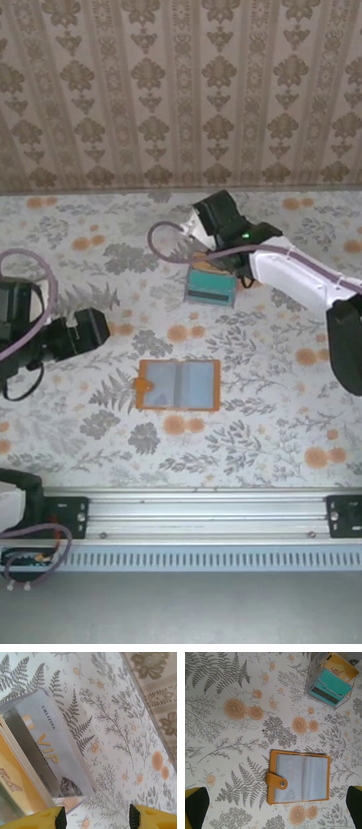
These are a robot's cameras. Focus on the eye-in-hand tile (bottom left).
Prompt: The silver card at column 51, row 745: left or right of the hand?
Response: left

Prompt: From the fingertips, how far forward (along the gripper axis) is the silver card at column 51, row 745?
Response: roughly 0.041 m

